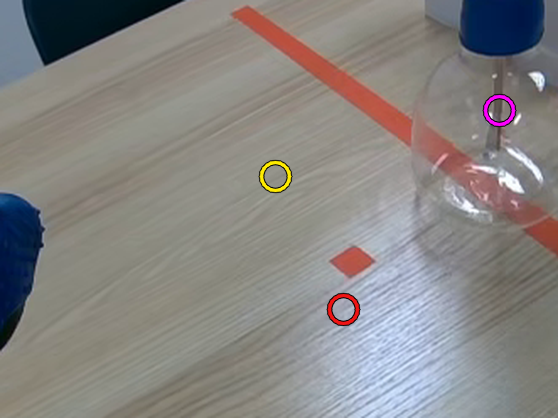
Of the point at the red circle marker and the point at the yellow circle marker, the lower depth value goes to the point at the red circle marker.
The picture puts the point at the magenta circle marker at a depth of 34.7 cm.
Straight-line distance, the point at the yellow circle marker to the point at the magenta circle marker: 16.7 cm.
